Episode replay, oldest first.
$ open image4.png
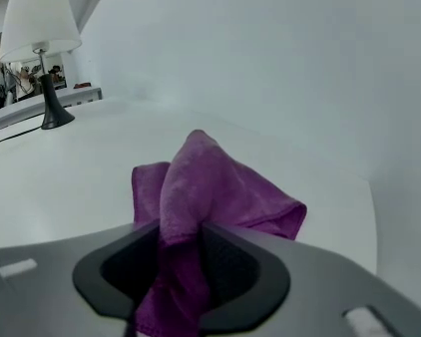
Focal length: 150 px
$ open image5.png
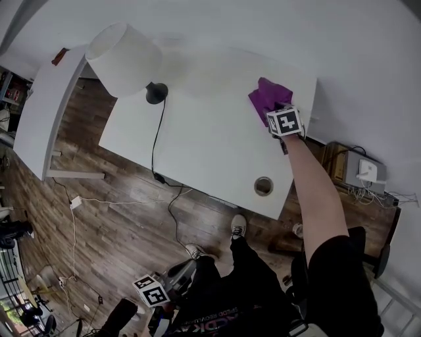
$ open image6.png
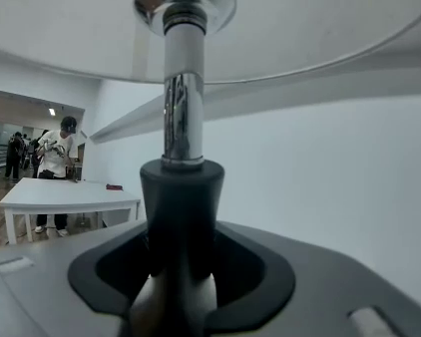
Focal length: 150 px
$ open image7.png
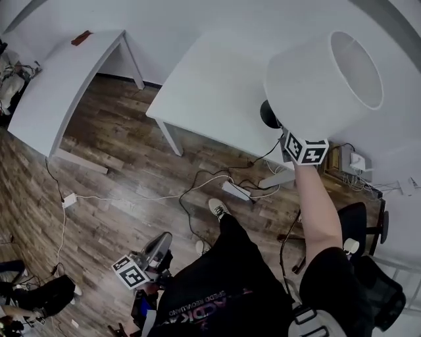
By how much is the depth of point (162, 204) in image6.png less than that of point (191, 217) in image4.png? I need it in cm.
3.9
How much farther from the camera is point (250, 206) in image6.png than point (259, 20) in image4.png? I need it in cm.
43.1
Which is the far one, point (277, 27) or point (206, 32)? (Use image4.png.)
point (206, 32)
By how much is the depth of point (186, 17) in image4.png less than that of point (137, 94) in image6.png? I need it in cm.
75.1
